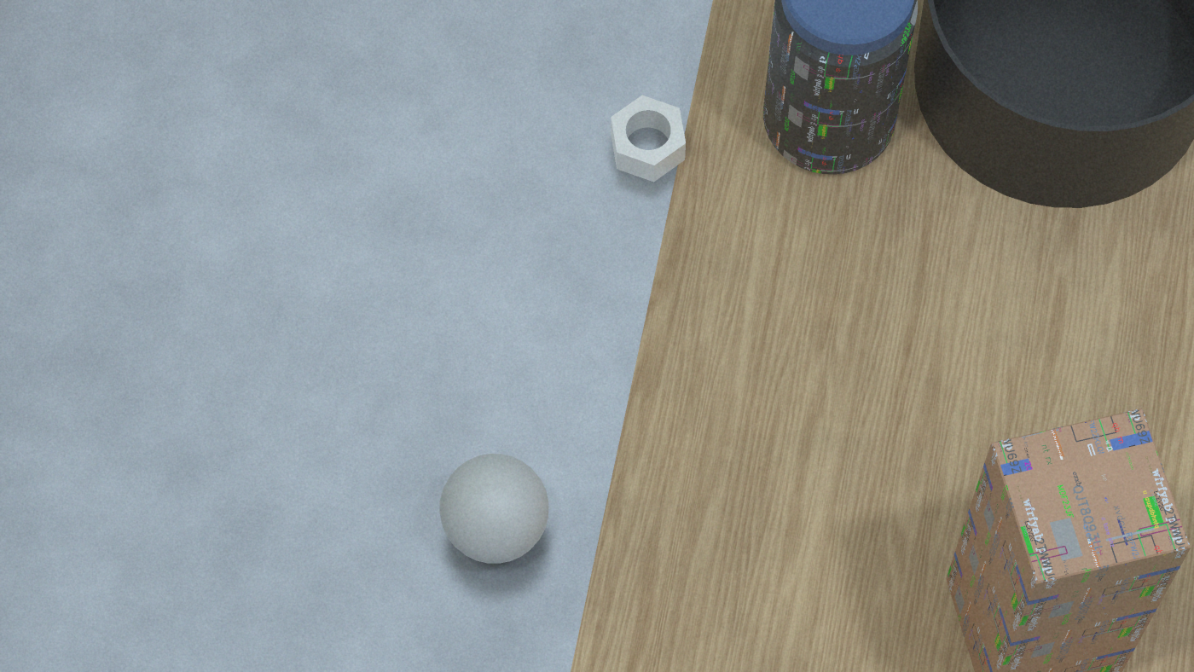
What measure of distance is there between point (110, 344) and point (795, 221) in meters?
0.380

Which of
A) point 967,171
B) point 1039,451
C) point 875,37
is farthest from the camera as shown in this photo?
point 967,171

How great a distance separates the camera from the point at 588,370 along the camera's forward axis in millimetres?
1553

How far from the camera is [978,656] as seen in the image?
57.62 inches

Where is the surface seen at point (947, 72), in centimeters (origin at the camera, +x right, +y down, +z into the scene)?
(18.8, -14.1, 153.7)

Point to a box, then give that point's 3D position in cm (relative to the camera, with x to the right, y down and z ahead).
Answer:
(1066, 548), at (21.3, 9.7, 130.6)

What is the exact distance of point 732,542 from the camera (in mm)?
1512

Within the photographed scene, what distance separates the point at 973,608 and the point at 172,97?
1.758ft

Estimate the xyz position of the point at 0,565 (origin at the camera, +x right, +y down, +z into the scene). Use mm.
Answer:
(-313, 121, 1508)

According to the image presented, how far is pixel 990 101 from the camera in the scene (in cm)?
151.4

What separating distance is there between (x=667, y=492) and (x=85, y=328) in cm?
32.9

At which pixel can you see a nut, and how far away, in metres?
(647, 118), 1.602 metres

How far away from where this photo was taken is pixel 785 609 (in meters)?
1.497

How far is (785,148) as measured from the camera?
158.8 centimetres

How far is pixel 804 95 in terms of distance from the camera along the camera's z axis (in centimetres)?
152.2

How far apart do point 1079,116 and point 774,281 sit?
0.655ft

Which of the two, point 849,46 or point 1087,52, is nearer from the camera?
point 849,46

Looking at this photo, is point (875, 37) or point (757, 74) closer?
point (875, 37)

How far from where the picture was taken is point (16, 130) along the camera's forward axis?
1613mm
